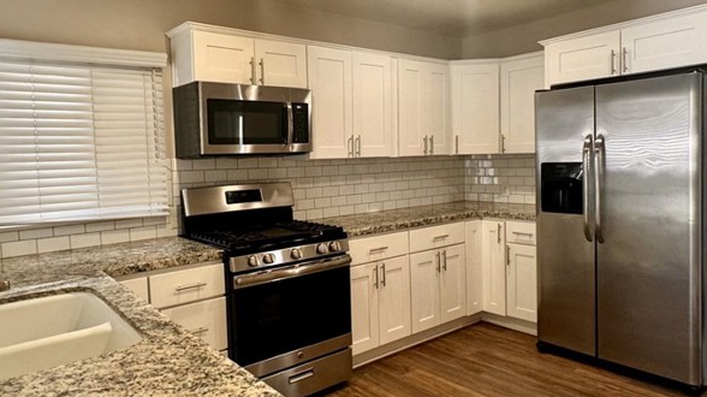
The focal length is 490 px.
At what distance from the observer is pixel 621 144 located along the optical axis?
9.99ft

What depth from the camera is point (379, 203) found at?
13.6 feet

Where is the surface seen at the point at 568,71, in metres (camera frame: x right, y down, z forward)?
(1.44, -0.86, 3.38)

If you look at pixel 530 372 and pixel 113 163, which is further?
pixel 530 372

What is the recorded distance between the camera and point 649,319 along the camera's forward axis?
10.0 feet

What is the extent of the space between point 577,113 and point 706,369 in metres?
1.65

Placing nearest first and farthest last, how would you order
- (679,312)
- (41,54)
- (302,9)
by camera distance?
(41,54)
(679,312)
(302,9)

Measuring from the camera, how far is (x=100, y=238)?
274cm

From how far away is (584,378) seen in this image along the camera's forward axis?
3.16 meters

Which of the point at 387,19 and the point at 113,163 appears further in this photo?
the point at 387,19

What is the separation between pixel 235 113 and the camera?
284 centimetres

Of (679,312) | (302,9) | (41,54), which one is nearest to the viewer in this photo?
(41,54)

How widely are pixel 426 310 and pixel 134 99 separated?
2450 mm

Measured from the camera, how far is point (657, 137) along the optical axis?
115 inches

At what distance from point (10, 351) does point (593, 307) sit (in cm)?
315

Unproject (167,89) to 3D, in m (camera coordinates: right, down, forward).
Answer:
(-1.14, -0.67, 2.96)

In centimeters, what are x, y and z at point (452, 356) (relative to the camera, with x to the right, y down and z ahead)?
(68, 110, 353)

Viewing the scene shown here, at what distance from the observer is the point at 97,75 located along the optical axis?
2667mm

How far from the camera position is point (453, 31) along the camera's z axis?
179 inches

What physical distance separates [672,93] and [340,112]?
1.98m

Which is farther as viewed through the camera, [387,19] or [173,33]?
[387,19]

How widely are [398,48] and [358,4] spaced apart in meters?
0.77

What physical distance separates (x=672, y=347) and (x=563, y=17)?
2.55 m
